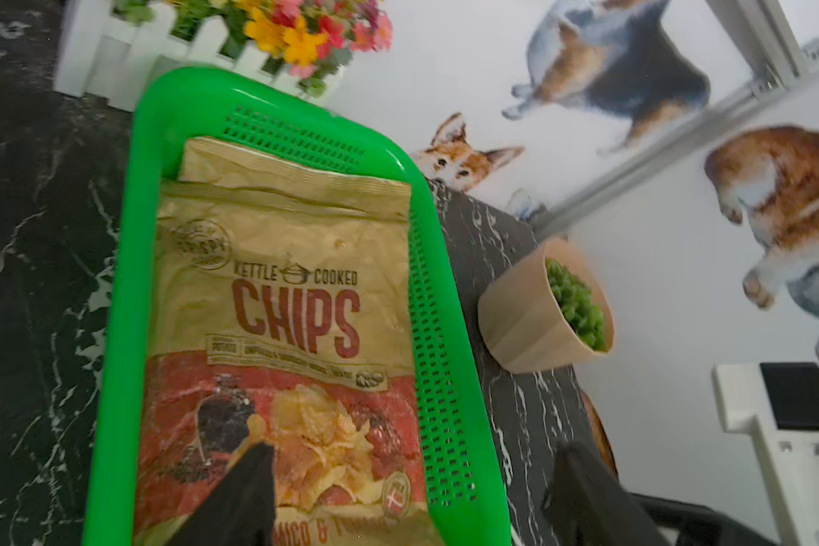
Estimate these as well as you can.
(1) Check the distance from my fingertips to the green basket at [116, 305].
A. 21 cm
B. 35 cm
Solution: A
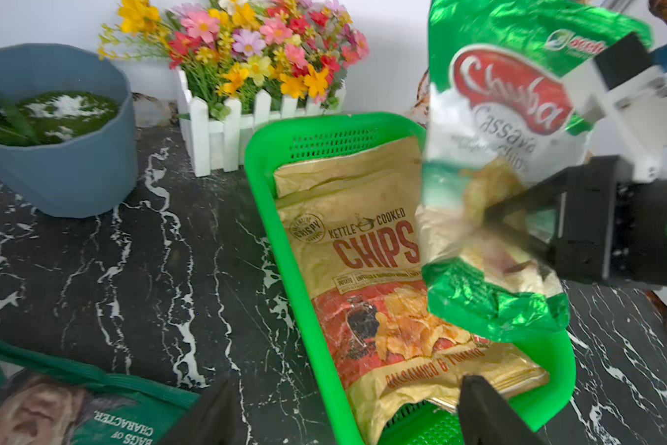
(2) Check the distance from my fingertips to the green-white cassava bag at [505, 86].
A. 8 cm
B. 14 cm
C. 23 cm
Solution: C
